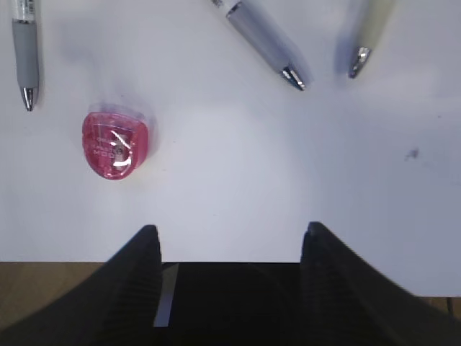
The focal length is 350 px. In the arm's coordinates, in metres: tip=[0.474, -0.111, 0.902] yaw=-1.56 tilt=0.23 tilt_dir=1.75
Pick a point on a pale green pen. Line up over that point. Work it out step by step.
Pale green pen: at (367, 32)
Going straight down, the gripper lands at: (264, 125)
Error right in the picture ≈ 0.049 m
Error up in the picture ≈ 0.054 m
Picture right, in the arm's axes = (cos(yaw), sin(yaw)) = (cos(-1.56), sin(-1.56)) = (0.011, -1.000)
Picture up, in the arm's axes = (-sin(yaw), cos(yaw)) = (1.000, 0.011)
Move = error right × picture right + error up × picture up = 0.049 × (0.011, -1.000) + 0.054 × (1.000, 0.011) = (0.055, -0.048) m
Goal = tip + move = (0.474, -0.111) + (0.055, -0.048) = (0.529, -0.159) m
Distance to move = √(0.055² + (-0.048)²) = 0.073 m
Lined up already (within 0.02 m)? 0.073 ≥ 0.02, so no
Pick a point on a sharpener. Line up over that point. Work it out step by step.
Sharpener: at (116, 144)
Going straight down, the gripper lands at: (264, 125)
Error right in the picture ≈ -0.089 m
Error up in the picture ≈ -0.012 m
Picture right, in the arm's axes = (cos(yaw), sin(yaw)) = (cos(-1.56), sin(-1.56)) = (0.011, -1.000)
Picture up, in the arm's axes = (-sin(yaw), cos(yaw)) = (1.000, 0.011)
Move = error right × picture right + error up × picture up = -0.089 × (0.011, -1.000) + (-0.012) × (1.000, 0.011) = (-0.013, 0.089) m
Goal = tip + move = (0.474, -0.111) + (-0.013, 0.089) = (0.461, -0.022) m
Distance to move = √((-0.013)² + 0.089²) = 0.090 m
Lined up already (within 0.02 m)? 0.090 ≥ 0.02, so no
